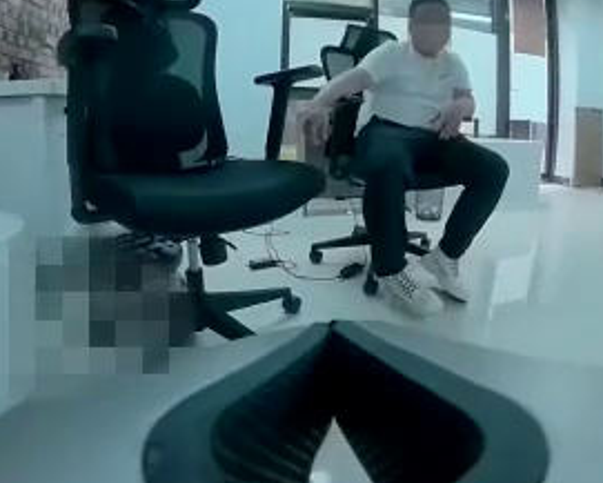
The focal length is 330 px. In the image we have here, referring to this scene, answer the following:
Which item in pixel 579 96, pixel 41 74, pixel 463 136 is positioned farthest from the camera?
pixel 579 96

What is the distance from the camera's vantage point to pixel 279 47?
8.410ft

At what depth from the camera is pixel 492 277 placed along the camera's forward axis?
1.427m

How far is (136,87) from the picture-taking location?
2.903ft

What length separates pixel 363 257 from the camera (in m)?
1.698

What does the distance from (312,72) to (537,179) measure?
9.437 feet

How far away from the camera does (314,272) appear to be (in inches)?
60.80

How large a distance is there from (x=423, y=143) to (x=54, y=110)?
135.8 cm

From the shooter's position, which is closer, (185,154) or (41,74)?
(185,154)

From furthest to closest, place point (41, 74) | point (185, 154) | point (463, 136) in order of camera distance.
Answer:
point (41, 74), point (463, 136), point (185, 154)

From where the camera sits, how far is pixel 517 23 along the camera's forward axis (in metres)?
2.982

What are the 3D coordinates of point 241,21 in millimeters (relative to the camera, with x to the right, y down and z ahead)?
(-551, -1854, 2442)

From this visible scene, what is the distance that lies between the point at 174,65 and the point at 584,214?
10.142 ft

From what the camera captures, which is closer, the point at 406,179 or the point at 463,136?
the point at 406,179

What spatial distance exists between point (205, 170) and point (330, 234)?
1282 mm

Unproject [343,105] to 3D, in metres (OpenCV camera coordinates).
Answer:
(0.160, -0.511, 1.192)

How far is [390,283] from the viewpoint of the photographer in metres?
1.217

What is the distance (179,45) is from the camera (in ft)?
3.198

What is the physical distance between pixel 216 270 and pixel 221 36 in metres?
2.089

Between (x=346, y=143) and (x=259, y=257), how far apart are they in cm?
71.0

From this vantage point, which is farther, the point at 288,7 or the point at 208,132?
the point at 288,7

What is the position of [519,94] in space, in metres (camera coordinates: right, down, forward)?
(2.633, -1.632, 3.277)

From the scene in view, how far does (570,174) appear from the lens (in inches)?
132.57
